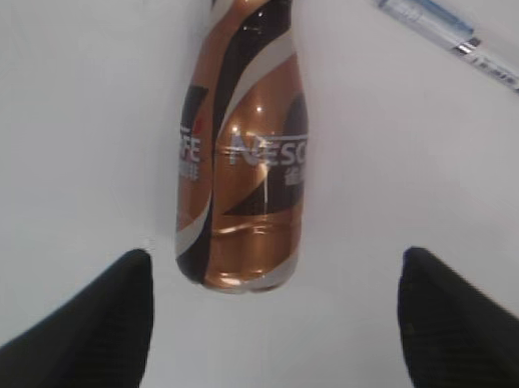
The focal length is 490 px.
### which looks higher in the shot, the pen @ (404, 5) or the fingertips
the pen @ (404, 5)

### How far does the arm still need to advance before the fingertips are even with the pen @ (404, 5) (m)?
0.147 m

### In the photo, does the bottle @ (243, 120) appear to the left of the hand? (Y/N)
Y

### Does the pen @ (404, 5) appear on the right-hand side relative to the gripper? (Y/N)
Y

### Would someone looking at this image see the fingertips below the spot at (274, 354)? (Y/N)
N

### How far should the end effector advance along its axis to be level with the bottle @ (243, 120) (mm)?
88 mm

